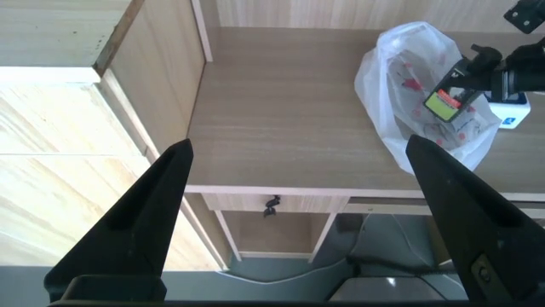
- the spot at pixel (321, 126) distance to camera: 0.555 meters
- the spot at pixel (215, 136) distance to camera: 0.539 meters
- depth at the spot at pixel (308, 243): 1.029 meters
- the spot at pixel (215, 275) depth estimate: 1.068 meters
